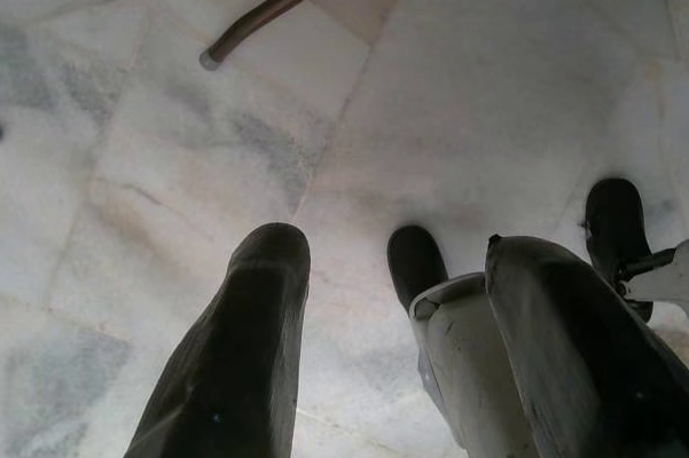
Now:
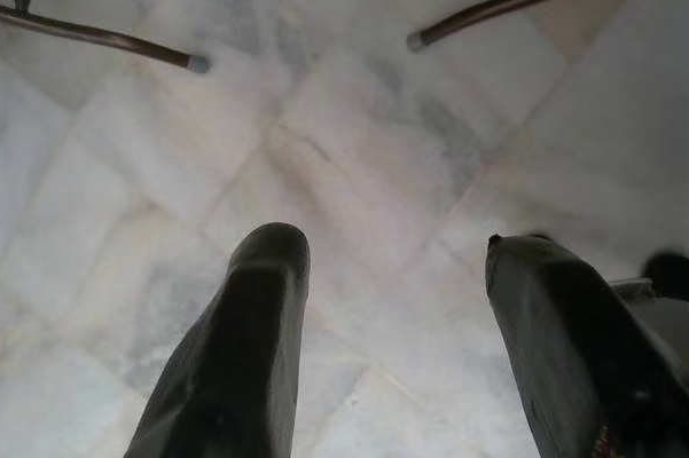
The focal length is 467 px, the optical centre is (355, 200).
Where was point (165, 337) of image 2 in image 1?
[41, 422]
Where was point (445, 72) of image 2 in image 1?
[249, 83]
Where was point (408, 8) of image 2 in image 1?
[195, 23]
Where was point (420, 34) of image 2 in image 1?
[208, 51]
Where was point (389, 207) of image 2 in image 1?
[230, 235]
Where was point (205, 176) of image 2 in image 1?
[34, 250]
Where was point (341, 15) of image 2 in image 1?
[127, 46]
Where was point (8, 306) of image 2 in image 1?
out of view
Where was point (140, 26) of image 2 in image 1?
out of view
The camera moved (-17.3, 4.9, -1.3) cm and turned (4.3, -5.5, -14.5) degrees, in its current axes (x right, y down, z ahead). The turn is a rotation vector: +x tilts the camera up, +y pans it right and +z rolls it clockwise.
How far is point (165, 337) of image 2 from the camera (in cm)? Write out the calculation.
Match in image 1: (41, 422)
Lens distortion: small
Corrected for the turn = (41, 422) rotated by (-4.3, 5.5, 14.5) degrees = (46, 372)
Parallax in x = 46 - 165 = -119 px
Pixels from centre = 46 - 355 = -309 px
Depth = (focal length * move right - pixels from centre * move ahead) / parallax = (467 * (-17.3) - (-309) * (-1.3)) / (-119) = (-8079.1 - 401.7) / (-119) = -8480.8 / (-119) = 71.3 cm
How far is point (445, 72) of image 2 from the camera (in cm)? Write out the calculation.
Match in image 1: (249, 83)
Lens distortion: small
Corrected for the turn = (249, 83) rotated by (-4.3, 5.5, 14.5) degrees = (323, 104)
Parallax in x = 323 - 445 = -122 px
Pixels from centre = 323 - 355 = -32 px
Depth = (focal length * move right - pixels from centre * move ahead) / parallax = (467 * (-17.3) - (-32) * (-1.3)) / (-122) = (-8079.1 - 41.6) / (-122) = -8120.7 / (-122) = 66.6 cm
